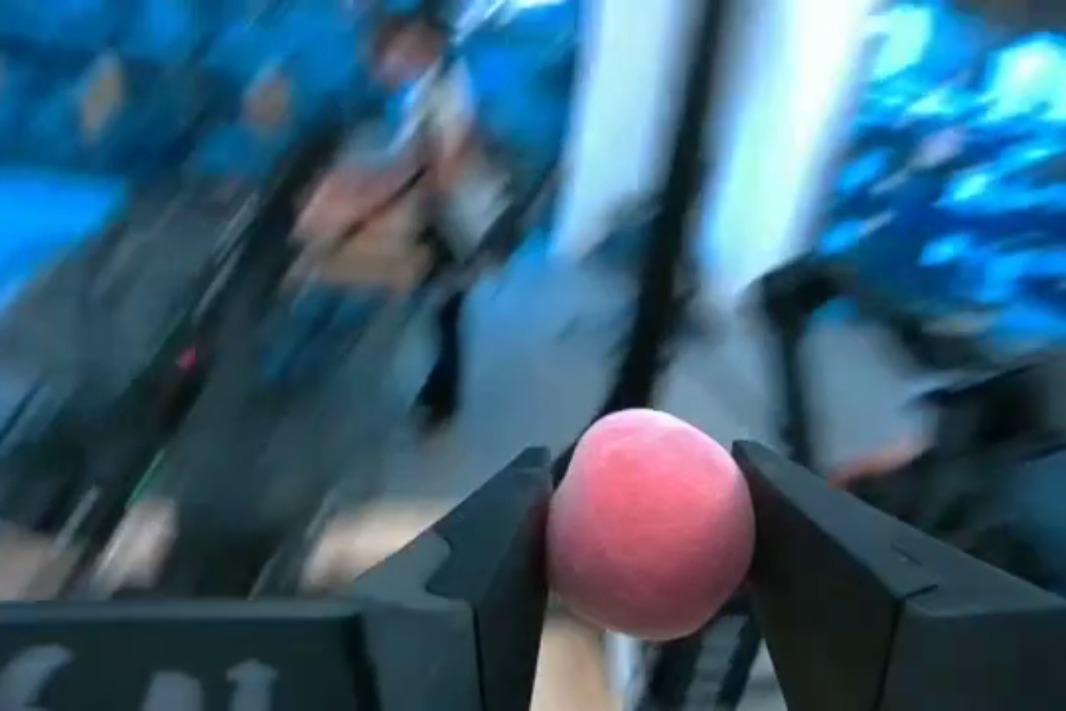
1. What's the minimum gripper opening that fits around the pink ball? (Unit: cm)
3.0 centimetres
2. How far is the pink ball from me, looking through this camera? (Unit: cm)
8.9 centimetres
